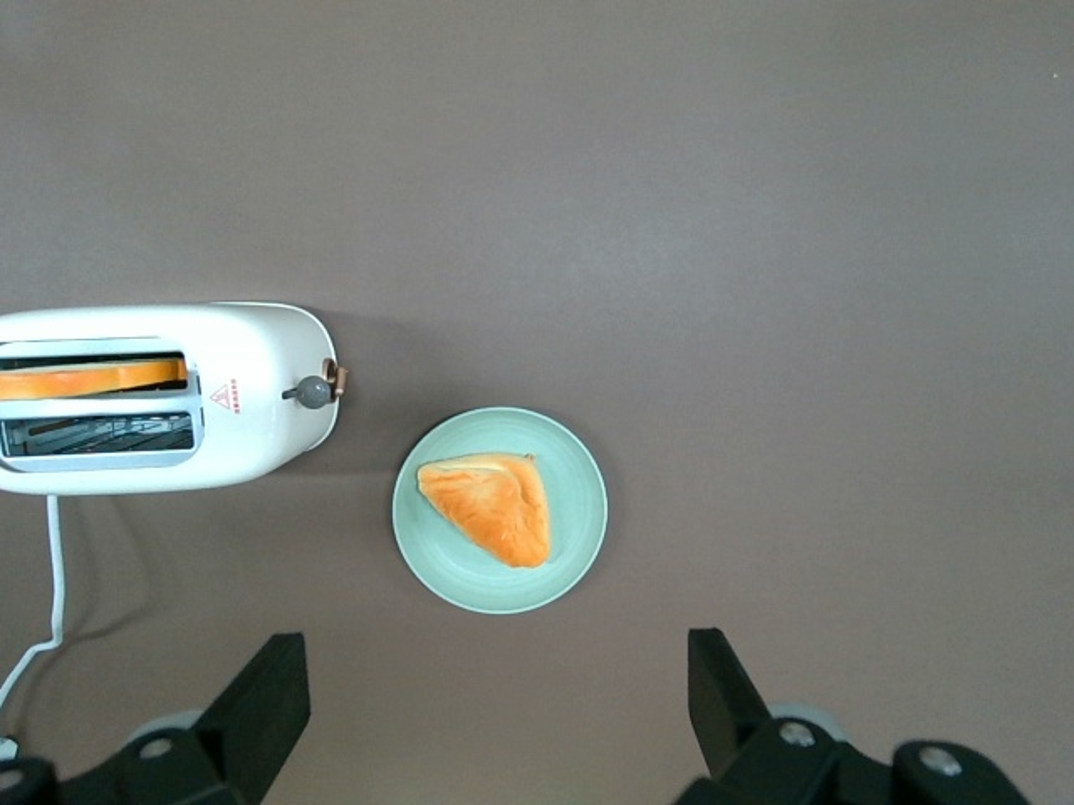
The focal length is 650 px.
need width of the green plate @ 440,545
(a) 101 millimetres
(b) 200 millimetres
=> b
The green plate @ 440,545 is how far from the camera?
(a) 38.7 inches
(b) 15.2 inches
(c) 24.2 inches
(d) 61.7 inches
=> c
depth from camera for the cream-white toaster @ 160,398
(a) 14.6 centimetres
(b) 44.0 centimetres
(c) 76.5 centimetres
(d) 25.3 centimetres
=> b
